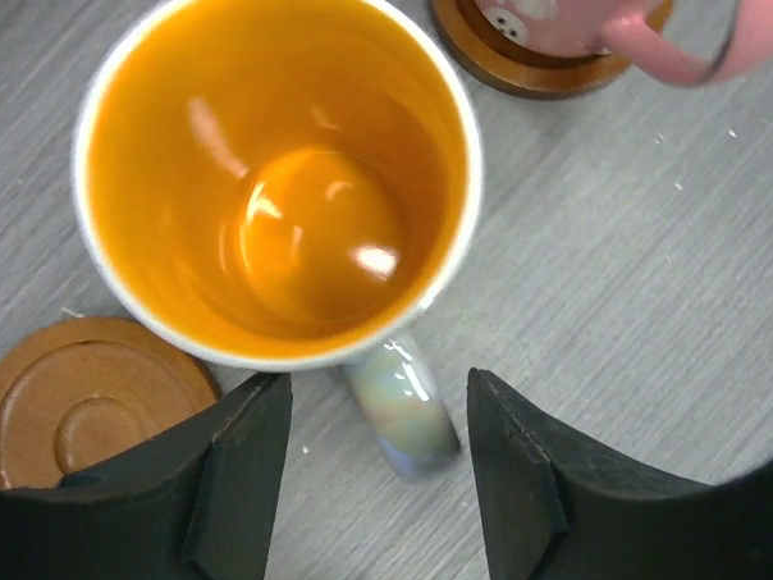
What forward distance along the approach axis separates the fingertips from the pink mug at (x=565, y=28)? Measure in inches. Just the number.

5.2

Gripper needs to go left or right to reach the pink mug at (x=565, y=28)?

right

